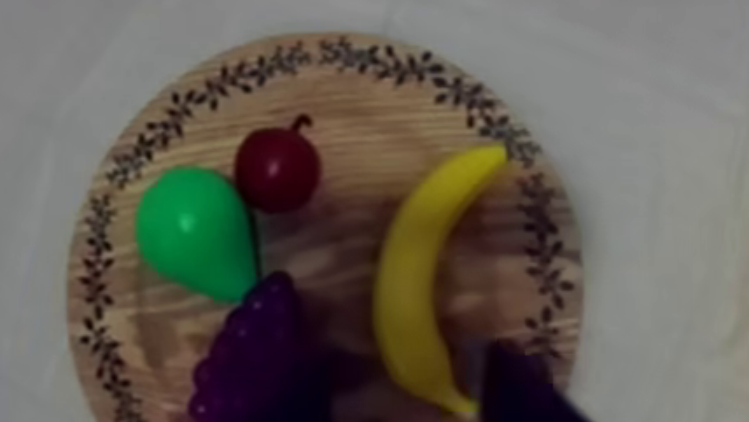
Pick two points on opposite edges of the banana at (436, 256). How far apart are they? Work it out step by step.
Real size ≈ 12.4 cm
Edge pixels: (419, 397), (448, 161)
Apparent size = √((448 - 419)² + (397 - 161)²) = 238 px
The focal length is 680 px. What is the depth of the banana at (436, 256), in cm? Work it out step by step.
Distance from the camera = focal length × real size / apparent size = 680 × 12.4 / 238 = 35.4 cm
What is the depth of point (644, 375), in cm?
37.3
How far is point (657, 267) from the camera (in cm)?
38.3
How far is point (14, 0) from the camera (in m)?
0.41
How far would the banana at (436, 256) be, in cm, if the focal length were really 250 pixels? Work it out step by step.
Distance from the camera = focal length × real size / apparent size = 250 × 12.4 / 238 = 13.0 cm
